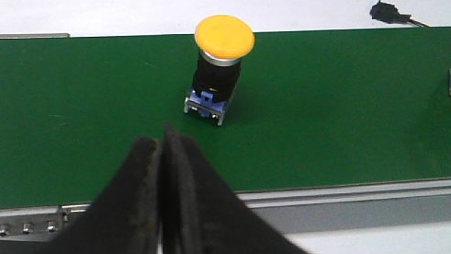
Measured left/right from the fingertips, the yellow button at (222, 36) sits 4.1 cm to the right.
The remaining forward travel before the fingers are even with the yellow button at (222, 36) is 17.5 cm.
